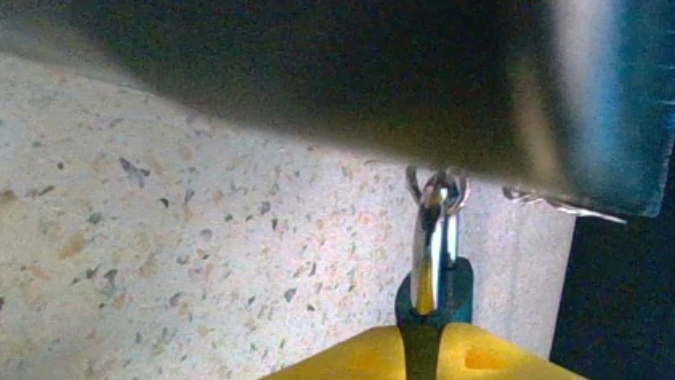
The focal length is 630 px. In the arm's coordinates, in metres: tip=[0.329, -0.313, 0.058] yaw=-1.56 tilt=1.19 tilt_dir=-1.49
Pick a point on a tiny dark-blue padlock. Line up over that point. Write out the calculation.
Tiny dark-blue padlock: pixel (435, 291)
Spot straight below the gripper: (177, 286)
Offset right in the picture ≈ 0.007 m
Offset up in the picture ≈ 0.008 m
Picture right, in the arm's axes = (cos(yaw), sin(yaw)) = (cos(-1.56), sin(-1.56)) = (0.011, -1.000)
Picture up, in the arm's axes = (-sin(yaw), cos(yaw)) = (1.000, 0.011)
Move = offset right × picture right + offset up × picture up = 0.007 × (0.011, -1.000) + 0.008 × (1.000, 0.011) = (0.008, -0.007) m
Goal = tip + move = (0.329, -0.313) + (0.008, -0.007) = (0.337, -0.320) m
Length of the move = √(0.008² + (-0.007)²) = 0.011 m
Already lined up (within 0.02 m)? 0.011 < 0.02, so yes
